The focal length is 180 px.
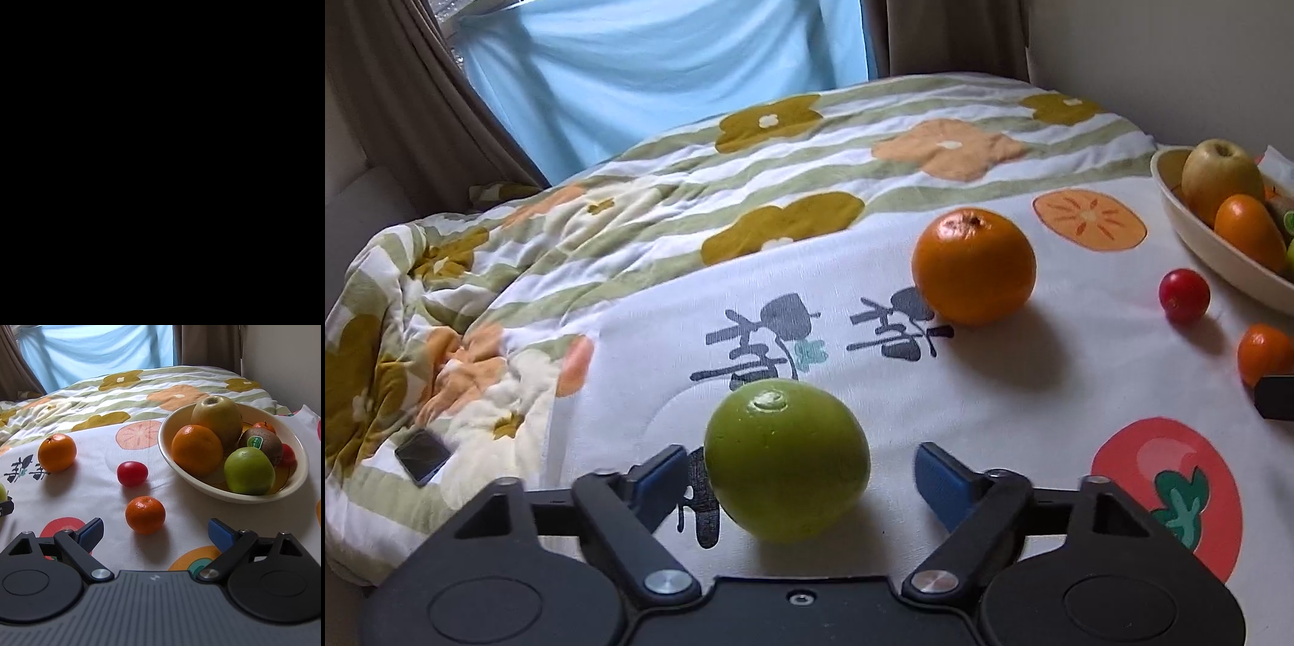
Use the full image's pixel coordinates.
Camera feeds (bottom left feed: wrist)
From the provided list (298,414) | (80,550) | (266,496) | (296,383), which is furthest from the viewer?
(296,383)

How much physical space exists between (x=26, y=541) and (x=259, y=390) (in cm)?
99.1

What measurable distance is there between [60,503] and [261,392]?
2.968ft

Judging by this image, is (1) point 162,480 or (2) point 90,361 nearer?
(1) point 162,480

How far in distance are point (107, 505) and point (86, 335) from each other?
5.074 ft

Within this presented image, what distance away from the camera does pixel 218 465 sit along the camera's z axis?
7.51 inches

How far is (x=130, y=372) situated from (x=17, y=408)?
33.50 inches

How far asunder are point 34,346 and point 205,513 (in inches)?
71.04

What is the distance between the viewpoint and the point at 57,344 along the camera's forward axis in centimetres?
99.8

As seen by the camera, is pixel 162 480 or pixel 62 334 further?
pixel 62 334

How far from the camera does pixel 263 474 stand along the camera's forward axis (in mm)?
152

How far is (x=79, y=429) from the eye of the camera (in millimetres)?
681

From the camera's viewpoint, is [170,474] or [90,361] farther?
[90,361]

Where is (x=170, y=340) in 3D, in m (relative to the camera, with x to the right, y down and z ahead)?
(0.096, -1.170, 1.149)

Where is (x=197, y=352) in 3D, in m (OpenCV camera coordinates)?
(0.291, -0.998, 1.099)

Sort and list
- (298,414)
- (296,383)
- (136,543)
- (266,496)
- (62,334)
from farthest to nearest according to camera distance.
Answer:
(62,334) → (296,383) → (298,414) → (136,543) → (266,496)

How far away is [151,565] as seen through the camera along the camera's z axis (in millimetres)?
155

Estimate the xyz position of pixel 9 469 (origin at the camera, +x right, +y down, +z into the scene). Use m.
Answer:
(-0.292, -0.029, 0.268)

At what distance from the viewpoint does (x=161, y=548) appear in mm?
165

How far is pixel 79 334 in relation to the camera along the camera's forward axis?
98.4 cm

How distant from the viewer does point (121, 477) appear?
20.5cm

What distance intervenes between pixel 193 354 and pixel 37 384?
1363mm

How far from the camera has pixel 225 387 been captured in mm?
811
